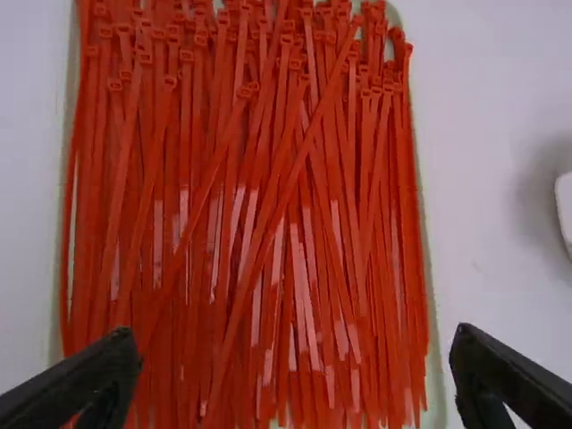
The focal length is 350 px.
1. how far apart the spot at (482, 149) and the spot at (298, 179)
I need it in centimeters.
18 cm
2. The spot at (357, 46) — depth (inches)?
11 in
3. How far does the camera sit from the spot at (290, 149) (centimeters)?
26 cm
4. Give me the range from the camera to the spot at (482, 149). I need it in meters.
0.31 m
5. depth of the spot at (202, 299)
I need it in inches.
9 in
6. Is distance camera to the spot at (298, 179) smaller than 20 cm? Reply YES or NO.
NO
